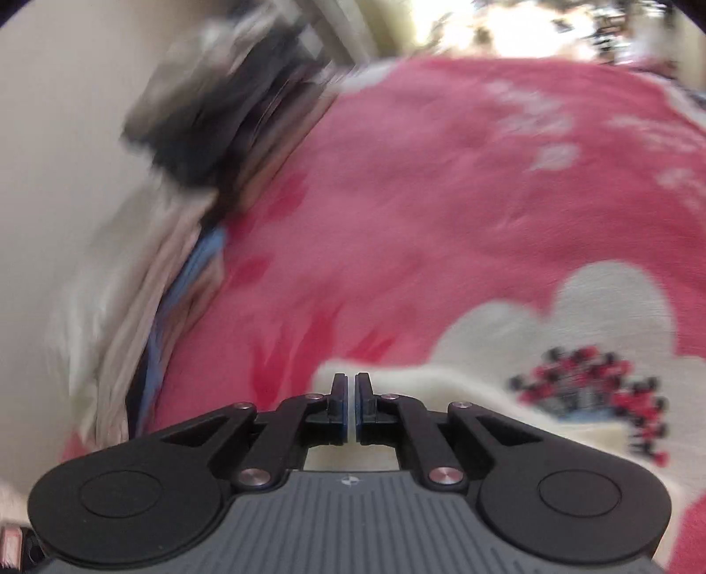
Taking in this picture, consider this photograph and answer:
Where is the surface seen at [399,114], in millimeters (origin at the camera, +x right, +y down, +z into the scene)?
(60, -229, 347)

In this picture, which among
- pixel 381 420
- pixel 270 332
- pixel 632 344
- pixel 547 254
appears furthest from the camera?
pixel 270 332

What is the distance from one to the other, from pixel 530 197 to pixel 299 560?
27.6 cm

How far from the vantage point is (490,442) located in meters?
0.07

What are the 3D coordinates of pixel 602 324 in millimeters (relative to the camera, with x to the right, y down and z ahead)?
(163, 13, 167)

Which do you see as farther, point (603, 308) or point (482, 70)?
point (482, 70)

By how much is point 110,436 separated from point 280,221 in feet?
0.94

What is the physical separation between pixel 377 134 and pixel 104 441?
0.44 metres

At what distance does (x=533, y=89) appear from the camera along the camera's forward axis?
10.91 inches

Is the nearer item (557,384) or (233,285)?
(557,384)

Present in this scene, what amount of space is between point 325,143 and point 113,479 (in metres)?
0.41

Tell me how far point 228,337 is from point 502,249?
0.811 ft

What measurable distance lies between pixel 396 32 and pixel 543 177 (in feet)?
5.45

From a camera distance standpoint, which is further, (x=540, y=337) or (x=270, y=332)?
(x=270, y=332)

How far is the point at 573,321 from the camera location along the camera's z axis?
0.581 feet

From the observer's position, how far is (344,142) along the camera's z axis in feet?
1.19

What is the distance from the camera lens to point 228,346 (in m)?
0.29

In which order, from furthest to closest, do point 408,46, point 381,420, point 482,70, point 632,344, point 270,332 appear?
point 408,46 → point 482,70 → point 270,332 → point 632,344 → point 381,420

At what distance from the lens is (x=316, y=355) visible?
0.24 metres

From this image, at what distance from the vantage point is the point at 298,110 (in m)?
0.38

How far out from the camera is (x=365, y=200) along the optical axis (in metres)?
0.30

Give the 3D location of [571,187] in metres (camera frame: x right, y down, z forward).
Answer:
(0.183, -0.097, 0.214)

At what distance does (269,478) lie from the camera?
0.181ft
